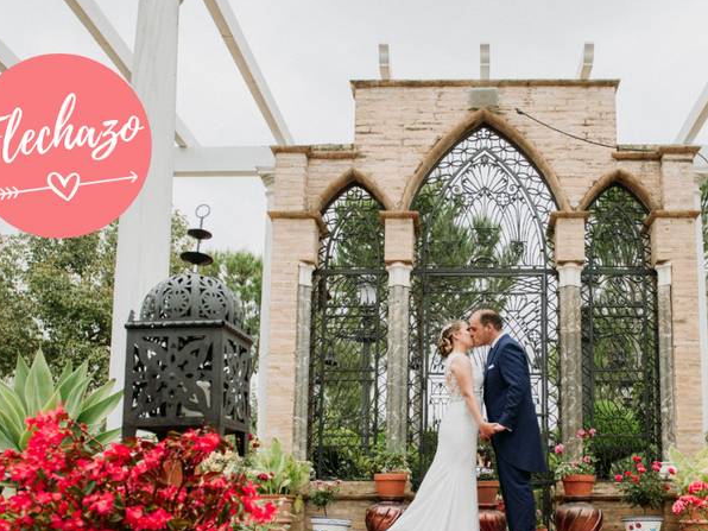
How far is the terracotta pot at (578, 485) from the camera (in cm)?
839.1
